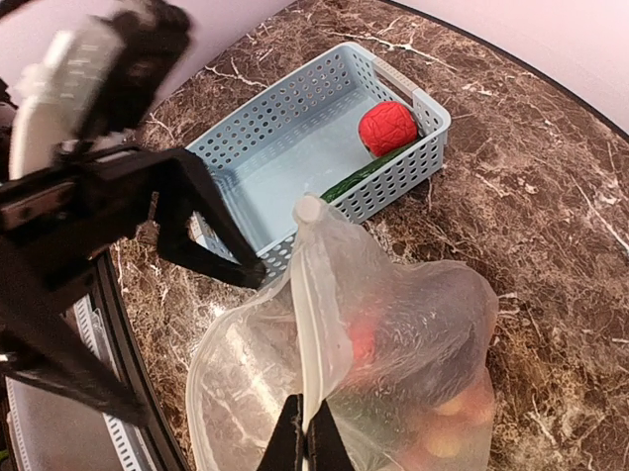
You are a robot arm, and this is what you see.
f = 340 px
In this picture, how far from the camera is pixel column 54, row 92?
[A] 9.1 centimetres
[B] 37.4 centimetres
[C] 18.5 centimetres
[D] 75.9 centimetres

A

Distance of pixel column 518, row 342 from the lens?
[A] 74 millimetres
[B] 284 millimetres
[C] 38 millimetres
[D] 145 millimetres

B

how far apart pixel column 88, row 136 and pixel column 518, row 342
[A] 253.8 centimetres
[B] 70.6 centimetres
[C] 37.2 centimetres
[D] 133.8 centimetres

C

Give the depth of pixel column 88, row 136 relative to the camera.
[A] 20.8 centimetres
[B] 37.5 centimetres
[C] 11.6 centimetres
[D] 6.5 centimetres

C

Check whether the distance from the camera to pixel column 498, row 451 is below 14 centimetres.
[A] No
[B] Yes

A

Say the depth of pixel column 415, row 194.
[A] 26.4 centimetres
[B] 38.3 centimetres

B

